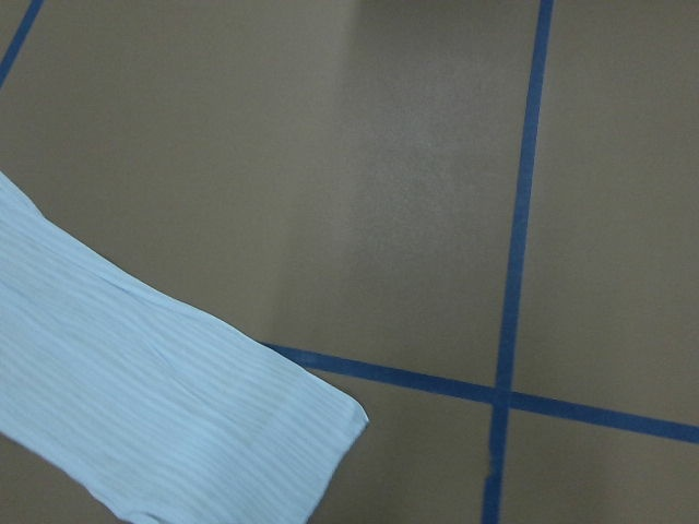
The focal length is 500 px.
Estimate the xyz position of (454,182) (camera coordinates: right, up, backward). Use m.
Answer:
(0.072, 0.054, -0.349)

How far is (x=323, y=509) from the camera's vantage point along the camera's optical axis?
290 millimetres

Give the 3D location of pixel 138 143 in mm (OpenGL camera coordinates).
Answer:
(-153, 84, -363)

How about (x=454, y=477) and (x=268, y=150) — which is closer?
(x=454, y=477)

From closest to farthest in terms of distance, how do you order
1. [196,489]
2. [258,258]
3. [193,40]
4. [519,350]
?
[196,489], [519,350], [258,258], [193,40]

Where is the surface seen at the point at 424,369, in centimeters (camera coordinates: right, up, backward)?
(4.5, -6.7, -31.2)

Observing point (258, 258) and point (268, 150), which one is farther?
point (268, 150)

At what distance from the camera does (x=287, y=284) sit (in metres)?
0.33

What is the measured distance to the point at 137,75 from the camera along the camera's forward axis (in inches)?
14.98

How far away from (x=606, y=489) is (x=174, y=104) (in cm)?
38.1

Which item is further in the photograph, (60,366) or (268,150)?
(268,150)

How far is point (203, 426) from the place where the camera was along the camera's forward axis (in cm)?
30.2

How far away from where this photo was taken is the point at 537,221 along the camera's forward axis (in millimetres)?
340

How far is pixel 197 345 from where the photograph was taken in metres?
0.32

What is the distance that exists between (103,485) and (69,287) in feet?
0.41

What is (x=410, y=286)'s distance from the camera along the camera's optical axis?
1.076ft

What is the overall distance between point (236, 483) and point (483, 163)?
0.855 feet

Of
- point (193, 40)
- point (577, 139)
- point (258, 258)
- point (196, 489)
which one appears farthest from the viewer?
point (193, 40)

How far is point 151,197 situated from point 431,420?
9.40 inches

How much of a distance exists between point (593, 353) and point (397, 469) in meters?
0.14

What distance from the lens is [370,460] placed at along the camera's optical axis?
298 mm

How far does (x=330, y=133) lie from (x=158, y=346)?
18.5 centimetres

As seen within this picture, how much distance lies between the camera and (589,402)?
0.998 ft
